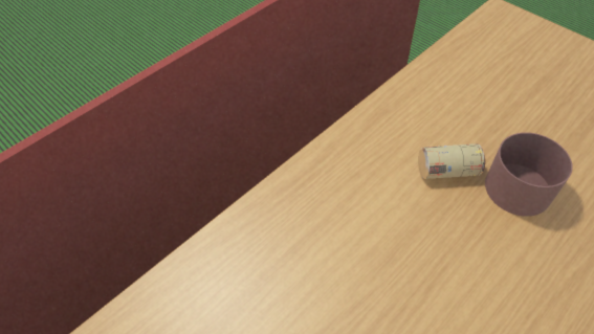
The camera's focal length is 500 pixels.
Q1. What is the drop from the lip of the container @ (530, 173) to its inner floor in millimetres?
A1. 97

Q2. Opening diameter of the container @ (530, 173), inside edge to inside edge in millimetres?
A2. 130

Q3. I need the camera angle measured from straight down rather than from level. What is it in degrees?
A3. 38

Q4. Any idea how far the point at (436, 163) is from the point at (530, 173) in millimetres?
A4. 220

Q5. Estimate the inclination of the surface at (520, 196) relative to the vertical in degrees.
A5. 1

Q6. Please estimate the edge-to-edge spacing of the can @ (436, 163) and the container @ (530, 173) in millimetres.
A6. 11

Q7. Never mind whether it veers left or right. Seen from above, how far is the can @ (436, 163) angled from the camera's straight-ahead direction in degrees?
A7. 87

